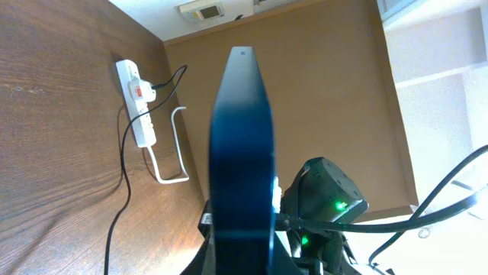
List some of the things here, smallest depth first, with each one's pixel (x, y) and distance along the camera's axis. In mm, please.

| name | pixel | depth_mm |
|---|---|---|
| white power plug | [136, 92] | 554 |
| white power strip | [143, 131] | 576 |
| brown cardboard panel | [325, 66] | 919 |

